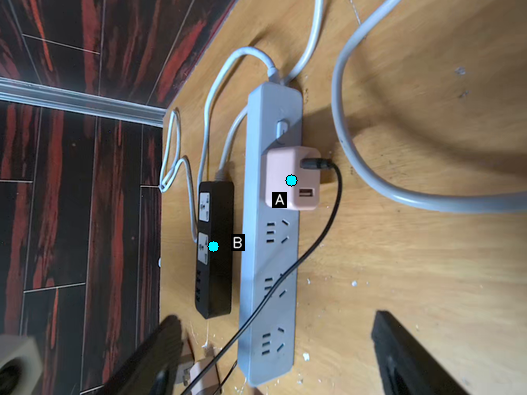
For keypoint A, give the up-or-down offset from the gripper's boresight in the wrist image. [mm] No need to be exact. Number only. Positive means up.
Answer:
+9
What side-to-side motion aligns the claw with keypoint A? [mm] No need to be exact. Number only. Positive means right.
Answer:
+13
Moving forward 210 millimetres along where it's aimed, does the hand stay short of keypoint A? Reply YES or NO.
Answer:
NO
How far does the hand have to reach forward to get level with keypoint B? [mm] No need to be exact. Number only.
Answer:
187
